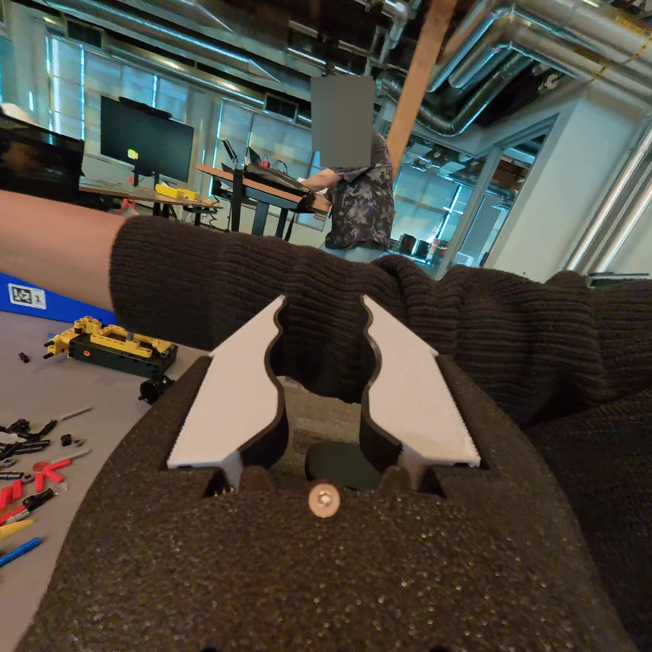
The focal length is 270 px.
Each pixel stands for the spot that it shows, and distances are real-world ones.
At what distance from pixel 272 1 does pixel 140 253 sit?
206.80 inches

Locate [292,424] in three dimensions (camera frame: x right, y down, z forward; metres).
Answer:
(-0.176, 0.512, 1.424)

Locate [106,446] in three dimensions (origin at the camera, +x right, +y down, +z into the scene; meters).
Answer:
(-0.205, 0.113, 0.256)

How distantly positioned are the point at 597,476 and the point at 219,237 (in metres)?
0.282

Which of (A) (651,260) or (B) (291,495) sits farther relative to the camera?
(A) (651,260)

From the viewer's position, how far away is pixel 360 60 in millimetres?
3606

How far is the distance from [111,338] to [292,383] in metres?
1.444

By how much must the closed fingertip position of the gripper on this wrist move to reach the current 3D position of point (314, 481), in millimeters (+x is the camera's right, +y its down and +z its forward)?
(-16, 236, 239)

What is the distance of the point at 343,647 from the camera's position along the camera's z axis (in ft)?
0.120

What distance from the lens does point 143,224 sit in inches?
7.22

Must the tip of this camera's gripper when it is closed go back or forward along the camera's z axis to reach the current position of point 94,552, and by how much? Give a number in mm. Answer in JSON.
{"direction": "back", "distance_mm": 104}

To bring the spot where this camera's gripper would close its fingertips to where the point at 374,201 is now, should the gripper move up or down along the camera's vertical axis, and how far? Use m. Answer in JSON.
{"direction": "up", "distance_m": 0.733}

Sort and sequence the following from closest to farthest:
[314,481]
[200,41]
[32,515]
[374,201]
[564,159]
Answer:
[32,515] → [314,481] → [374,201] → [564,159] → [200,41]

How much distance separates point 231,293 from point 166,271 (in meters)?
0.045

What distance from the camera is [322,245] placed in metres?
2.015

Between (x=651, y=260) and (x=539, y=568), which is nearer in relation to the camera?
(x=539, y=568)

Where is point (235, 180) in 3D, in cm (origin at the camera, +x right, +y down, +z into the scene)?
(-48.7, -77.8, 146.5)

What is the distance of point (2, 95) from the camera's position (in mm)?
4787

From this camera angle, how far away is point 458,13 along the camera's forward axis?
7.602 ft

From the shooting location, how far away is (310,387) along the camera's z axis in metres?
0.209

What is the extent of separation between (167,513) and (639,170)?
3426 millimetres

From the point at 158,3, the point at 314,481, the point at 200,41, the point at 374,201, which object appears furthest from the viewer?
the point at 200,41

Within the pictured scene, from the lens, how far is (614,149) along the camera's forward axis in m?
2.234

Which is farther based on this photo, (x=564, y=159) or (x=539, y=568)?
(x=564, y=159)

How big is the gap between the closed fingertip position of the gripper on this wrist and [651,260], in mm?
2962

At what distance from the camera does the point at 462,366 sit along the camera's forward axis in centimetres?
18.8

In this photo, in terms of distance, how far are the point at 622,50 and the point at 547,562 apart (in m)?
2.969
